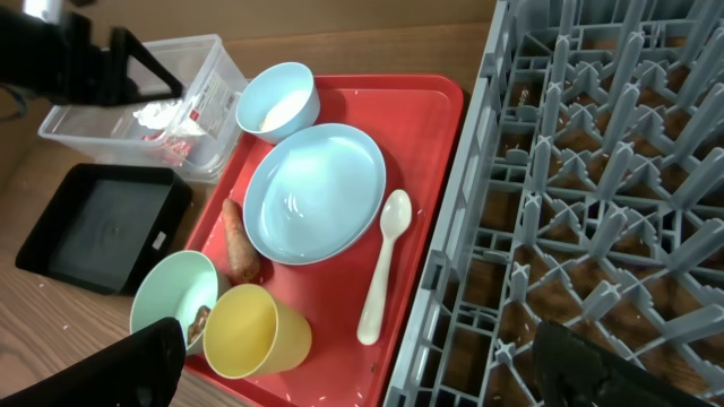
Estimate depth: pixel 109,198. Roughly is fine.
roughly 60 centimetres

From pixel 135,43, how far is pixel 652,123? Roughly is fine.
roughly 45 centimetres

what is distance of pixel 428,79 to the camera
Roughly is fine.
roughly 45 centimetres

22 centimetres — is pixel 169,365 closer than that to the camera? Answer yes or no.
yes

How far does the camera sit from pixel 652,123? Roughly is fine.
roughly 32 centimetres

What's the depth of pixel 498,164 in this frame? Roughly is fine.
roughly 37 centimetres

